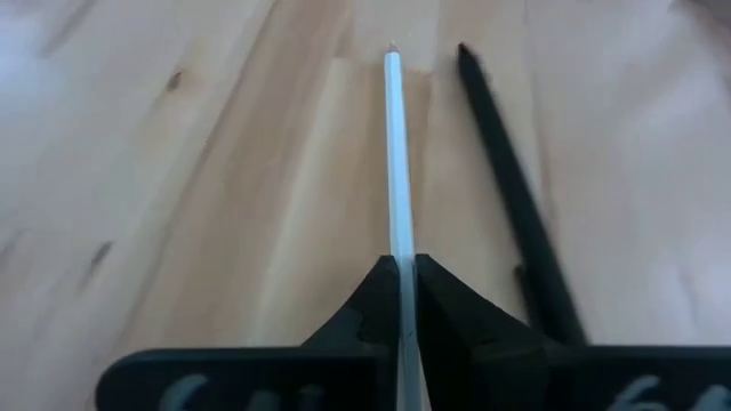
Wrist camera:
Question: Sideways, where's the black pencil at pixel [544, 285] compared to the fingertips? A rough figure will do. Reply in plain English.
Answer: Taken left-right from the claw, the black pencil at pixel [544, 285] is located 3 cm right.

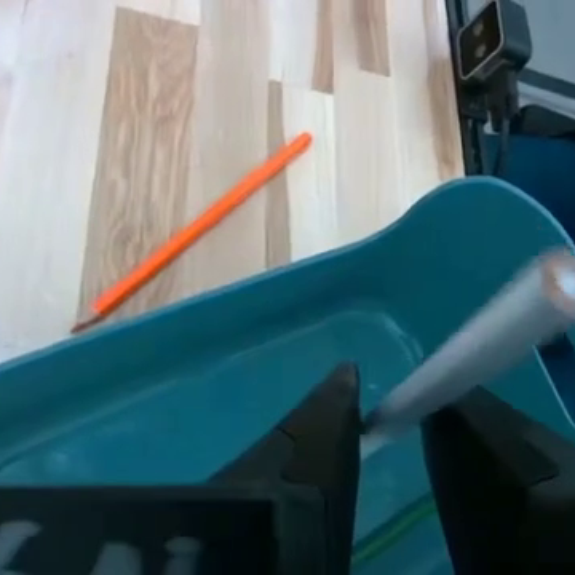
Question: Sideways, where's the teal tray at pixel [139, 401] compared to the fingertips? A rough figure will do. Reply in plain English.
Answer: Taken left-right from the claw, the teal tray at pixel [139, 401] is located 11 cm left.

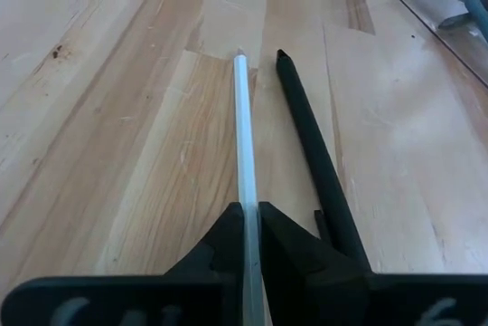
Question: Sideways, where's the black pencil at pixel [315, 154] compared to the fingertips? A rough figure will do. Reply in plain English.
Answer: Taken left-right from the claw, the black pencil at pixel [315, 154] is located 2 cm right.

